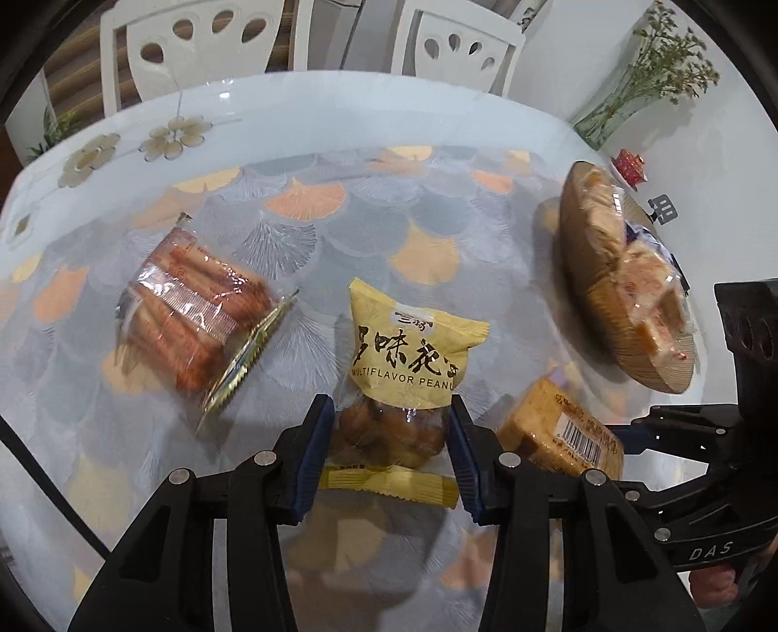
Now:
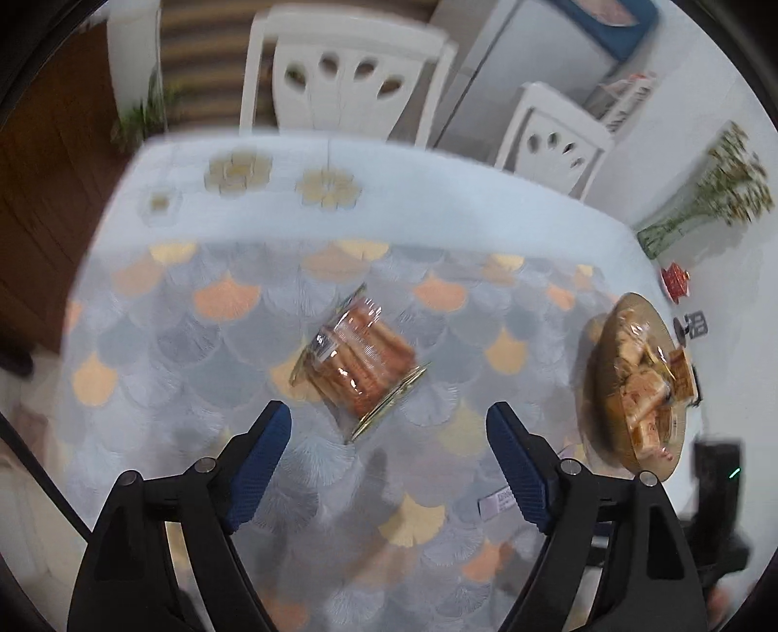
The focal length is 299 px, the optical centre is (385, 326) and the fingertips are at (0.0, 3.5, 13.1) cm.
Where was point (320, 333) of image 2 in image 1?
[125, 292]
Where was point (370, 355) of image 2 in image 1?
[192, 302]
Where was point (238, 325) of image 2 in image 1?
[70, 318]
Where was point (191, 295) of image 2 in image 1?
[33, 304]
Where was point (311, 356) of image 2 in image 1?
[122, 327]
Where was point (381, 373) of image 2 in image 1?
[211, 323]
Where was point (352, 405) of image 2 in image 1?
[176, 382]
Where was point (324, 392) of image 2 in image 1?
[158, 373]
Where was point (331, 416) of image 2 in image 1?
[177, 406]
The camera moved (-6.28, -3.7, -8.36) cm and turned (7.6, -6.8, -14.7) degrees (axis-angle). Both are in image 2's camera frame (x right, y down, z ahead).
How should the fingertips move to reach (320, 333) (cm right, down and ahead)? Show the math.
In image 1: (125, 292)
Lens distortion: too large to triangulate
Depth by eye ≈ 20.7 cm
Right of the camera = (x - centre x) · depth / focal length = (320 - 385) · 20.7 / 299 = -4.5 cm
Down from the camera = (y - centre y) · depth / focal length = (333 - 326) · 20.7 / 299 = 0.5 cm
Offset = (right, down, depth) - fingertips = (-4.5, 0.5, 20.7) - (0.0, 3.5, 13.1) = (-4.5, -3.0, 7.6) cm
Between the fingers? no
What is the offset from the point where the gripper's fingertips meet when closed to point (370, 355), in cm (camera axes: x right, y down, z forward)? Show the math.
In image 1: (192, 302)
Lens distortion: too large to triangulate
Depth by eye ≈ 20.9 cm
Right of the camera = (x - centre x) · depth / focal length = (370 - 385) · 20.9 / 299 = -1.0 cm
Down from the camera = (y - centre y) · depth / focal length = (355 - 326) · 20.9 / 299 = 2.0 cm
Offset = (right, down, depth) - fingertips = (-1.0, 2.0, 20.9) - (0.0, 3.5, 13.1) = (-1.0, -1.5, 7.8) cm
Between the fingers? no
